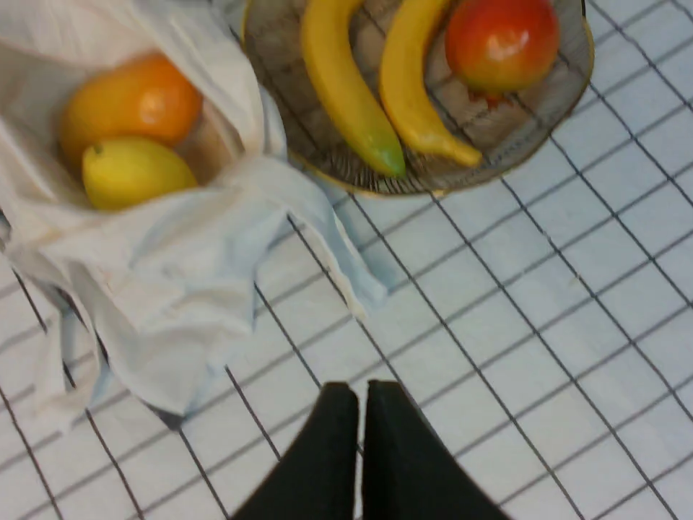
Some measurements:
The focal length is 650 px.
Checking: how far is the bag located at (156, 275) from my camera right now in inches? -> 15.2 in
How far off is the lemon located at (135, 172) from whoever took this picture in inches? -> 15.5 in
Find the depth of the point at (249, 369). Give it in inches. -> 17.5 in
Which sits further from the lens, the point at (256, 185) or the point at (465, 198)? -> the point at (465, 198)
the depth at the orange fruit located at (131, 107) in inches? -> 16.9 in
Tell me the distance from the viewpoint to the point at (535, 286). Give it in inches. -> 17.5 in
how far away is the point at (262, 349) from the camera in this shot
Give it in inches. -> 17.7 in
